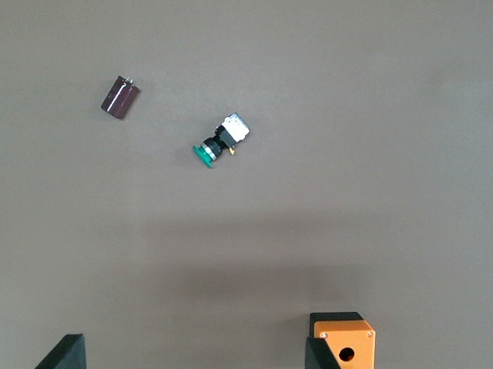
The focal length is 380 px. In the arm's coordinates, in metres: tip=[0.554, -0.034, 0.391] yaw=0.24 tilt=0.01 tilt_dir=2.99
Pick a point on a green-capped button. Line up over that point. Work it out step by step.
Green-capped button: at (222, 140)
Where the gripper would land: (215, 219)
Error right in the image ≈ 0.012 m
Error up in the image ≈ 0.112 m
Image right, in the arm's axes = (cos(yaw), sin(yaw)) = (cos(0.24), sin(0.24)) = (0.971, 0.238)
Image up, in the arm's axes = (-sin(yaw), cos(yaw)) = (-0.238, 0.971)
Move = error right × image right + error up × image up = 0.012 × (0.971, 0.238) + 0.112 × (-0.238, 0.971) = (-0.015, 0.112) m
Goal = tip + move = (0.554, -0.034) + (-0.015, 0.112) = (0.539, 0.078) m
Length of the move = √((-0.015)² + 0.112²) = 0.113 m
Lined up already (within 0.02 m)? 0.113 ≥ 0.02, so no
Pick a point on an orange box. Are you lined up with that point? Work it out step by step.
Orange box: at (347, 343)
Where the gripper would land: (215, 219)
Error right in the image ≈ 0.184 m
Error up in the image ≈ -0.170 m
Image right, in the arm's axes = (cos(yaw), sin(yaw)) = (cos(0.24), sin(0.24)) = (0.971, 0.238)
Image up, in the arm's axes = (-sin(yaw), cos(yaw)) = (-0.238, 0.971)
Move = error right × image right + error up × image up = 0.184 × (0.971, 0.238) + (-0.170) × (-0.238, 0.971) = (0.219, -0.121) m
Goal = tip + move = (0.554, -0.034) + (0.219, -0.121) = (0.773, -0.155) m
Length of the move = √(0.219² + (-0.121)²) = 0.250 m
Lined up (within 0.02 m)? 0.250 ≥ 0.02, so no
